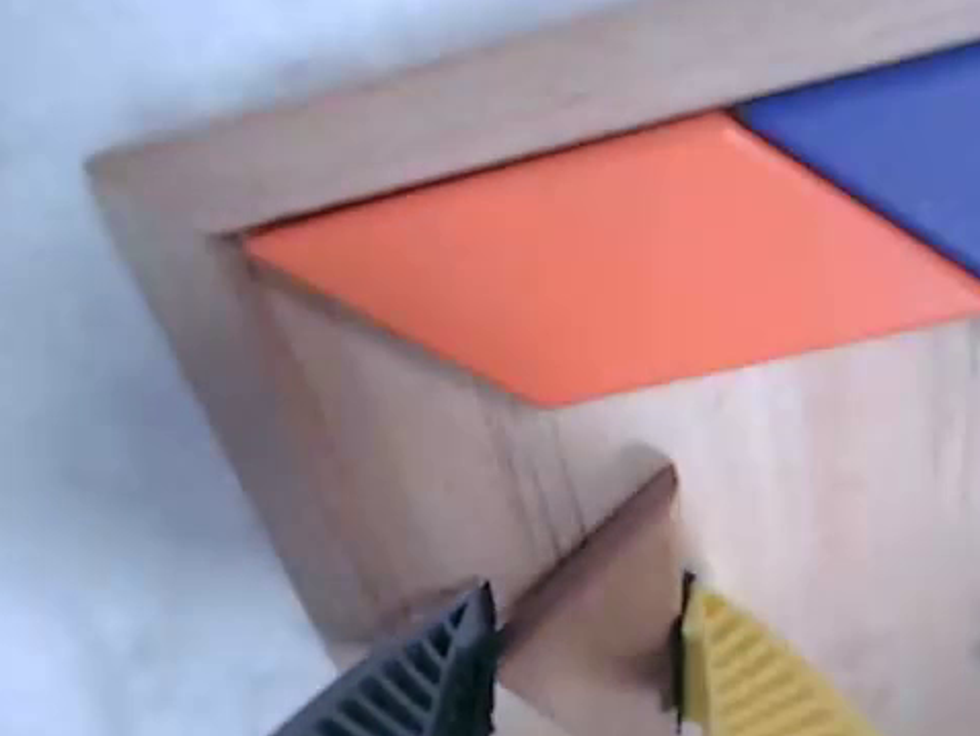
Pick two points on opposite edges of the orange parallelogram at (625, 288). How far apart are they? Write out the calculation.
True size: about 2.7 cm
Edges: (594, 145), (647, 386)
Apparent size = sqrt((647 - 594)^2 + (386 - 145)^2) = 247 px
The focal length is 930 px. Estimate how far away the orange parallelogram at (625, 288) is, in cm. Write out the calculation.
Distance from the camera = focal length * true size / apparent size = 930 * 2.7 / 247 = 10.2 cm
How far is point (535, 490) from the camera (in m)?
0.12
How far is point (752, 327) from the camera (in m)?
0.10
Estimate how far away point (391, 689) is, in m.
0.10
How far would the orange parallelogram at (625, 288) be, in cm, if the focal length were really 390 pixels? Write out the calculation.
Distance from the camera = focal length * true size / apparent size = 390 * 2.7 / 247 = 4.3 cm
